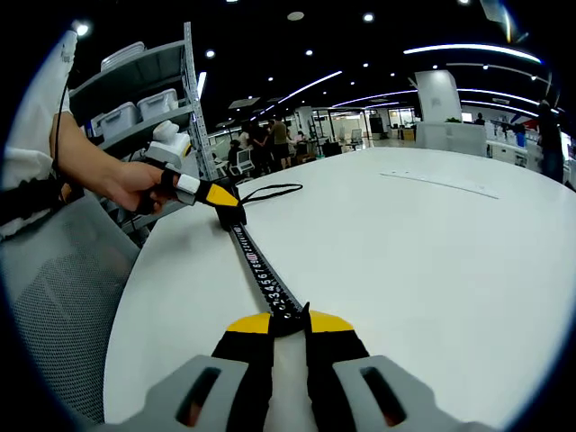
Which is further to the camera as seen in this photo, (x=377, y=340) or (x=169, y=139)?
(x=169, y=139)

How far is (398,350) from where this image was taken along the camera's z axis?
0.271 feet

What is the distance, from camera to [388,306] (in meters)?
0.12

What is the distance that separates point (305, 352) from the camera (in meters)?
0.10

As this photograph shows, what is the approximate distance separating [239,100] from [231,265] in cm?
576.8

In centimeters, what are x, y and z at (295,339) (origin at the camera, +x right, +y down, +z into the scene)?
(0.3, 7.9, 11.0)

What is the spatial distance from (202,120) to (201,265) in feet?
3.36

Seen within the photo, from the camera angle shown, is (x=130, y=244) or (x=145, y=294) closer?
(x=145, y=294)

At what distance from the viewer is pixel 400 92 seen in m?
4.24

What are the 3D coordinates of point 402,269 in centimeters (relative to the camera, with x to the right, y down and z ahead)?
(9.9, 4.2, 14.4)

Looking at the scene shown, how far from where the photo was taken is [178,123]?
3.565ft

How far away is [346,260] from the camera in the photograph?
17.7cm

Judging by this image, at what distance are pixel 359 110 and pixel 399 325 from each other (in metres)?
6.79

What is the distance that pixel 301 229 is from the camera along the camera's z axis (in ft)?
0.84

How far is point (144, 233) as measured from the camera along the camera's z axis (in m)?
1.42

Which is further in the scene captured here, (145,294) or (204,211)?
(204,211)

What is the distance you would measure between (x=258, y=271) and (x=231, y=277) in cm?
3.9

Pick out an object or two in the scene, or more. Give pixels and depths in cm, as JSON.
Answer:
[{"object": "blade", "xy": [262, 275], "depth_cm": 16.6}]
